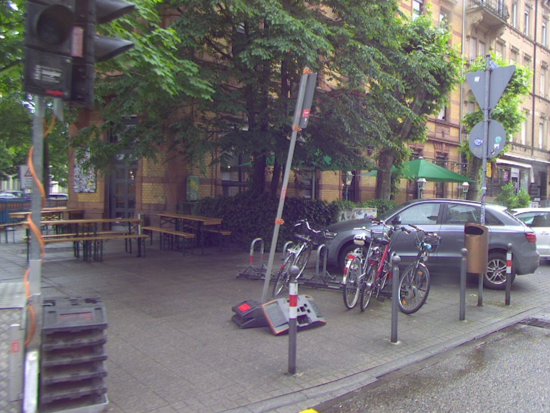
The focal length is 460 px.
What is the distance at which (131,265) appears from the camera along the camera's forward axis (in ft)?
29.6

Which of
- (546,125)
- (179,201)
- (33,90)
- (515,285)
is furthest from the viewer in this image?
(546,125)

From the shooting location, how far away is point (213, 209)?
40.3 feet

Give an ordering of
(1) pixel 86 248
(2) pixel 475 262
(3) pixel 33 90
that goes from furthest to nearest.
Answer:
(1) pixel 86 248
(2) pixel 475 262
(3) pixel 33 90

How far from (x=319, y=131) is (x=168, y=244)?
466 centimetres

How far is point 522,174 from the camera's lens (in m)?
31.0

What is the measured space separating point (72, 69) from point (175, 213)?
331 inches

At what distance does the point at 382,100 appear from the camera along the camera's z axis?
11672 millimetres

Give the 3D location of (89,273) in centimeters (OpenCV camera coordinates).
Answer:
(-309, 108, 819)

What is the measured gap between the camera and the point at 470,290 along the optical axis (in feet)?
25.1

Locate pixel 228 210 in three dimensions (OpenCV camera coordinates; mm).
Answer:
(-1173, 102, 12129)

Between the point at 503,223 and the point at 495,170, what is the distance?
25502mm

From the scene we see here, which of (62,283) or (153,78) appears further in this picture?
(62,283)

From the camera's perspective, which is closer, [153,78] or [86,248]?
[153,78]

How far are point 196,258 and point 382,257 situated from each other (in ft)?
15.8

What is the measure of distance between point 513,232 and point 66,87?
7.60 m

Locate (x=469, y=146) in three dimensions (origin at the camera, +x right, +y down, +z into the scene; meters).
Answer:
(3.05, -0.91, 6.98)

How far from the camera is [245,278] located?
7.93 metres

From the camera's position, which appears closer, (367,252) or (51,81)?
(51,81)

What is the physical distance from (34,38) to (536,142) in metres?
35.5

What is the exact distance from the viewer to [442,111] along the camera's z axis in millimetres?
23993

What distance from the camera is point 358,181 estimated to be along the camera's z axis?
1967cm

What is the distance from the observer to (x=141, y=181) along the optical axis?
14601 mm
